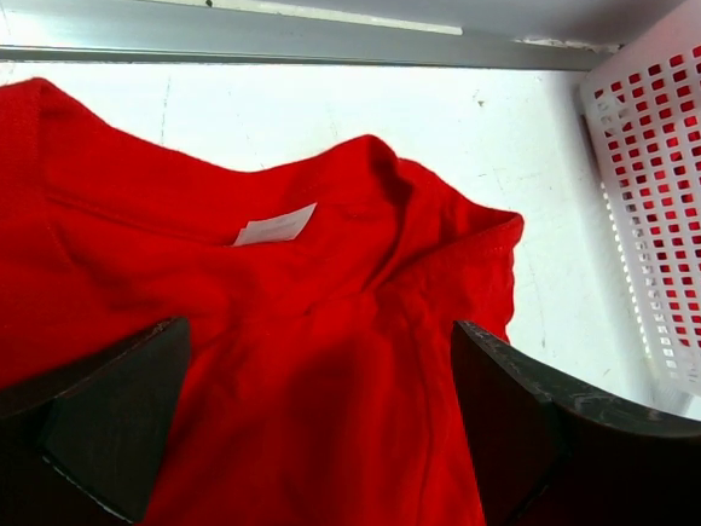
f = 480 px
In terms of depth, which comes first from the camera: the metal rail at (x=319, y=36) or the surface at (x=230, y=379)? surface at (x=230, y=379)
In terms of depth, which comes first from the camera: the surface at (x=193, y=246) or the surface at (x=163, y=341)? surface at (x=163, y=341)
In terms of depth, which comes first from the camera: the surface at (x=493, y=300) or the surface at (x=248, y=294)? surface at (x=248, y=294)
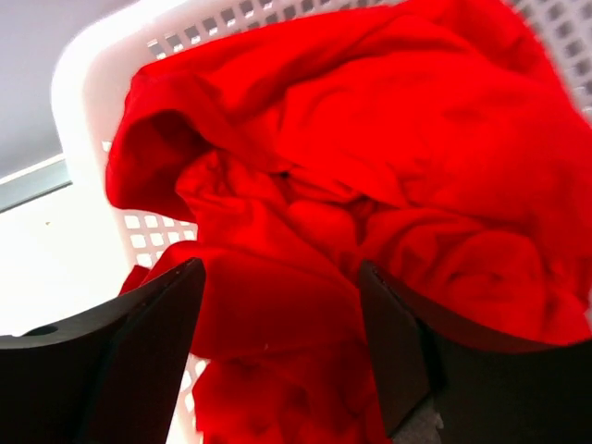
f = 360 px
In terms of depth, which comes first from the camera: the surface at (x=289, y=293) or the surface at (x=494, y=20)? surface at (x=289, y=293)
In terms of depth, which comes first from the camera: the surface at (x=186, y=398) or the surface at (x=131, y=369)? surface at (x=131, y=369)
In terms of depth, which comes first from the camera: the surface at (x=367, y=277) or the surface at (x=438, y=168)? surface at (x=367, y=277)
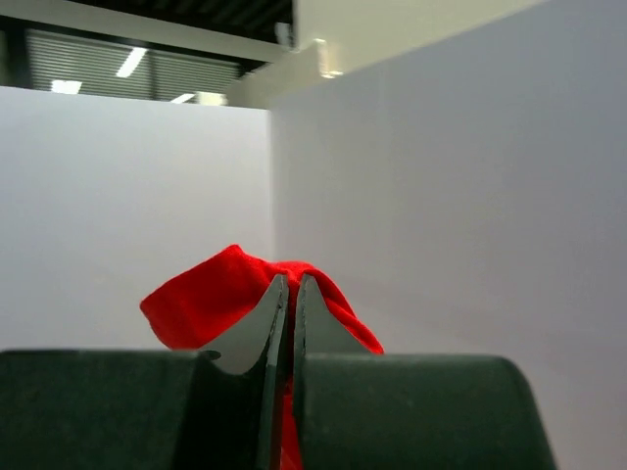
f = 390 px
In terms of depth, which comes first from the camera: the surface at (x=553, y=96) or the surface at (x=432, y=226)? surface at (x=553, y=96)
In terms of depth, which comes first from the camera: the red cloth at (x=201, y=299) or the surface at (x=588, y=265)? red cloth at (x=201, y=299)
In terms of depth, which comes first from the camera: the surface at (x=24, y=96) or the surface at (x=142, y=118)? surface at (x=24, y=96)
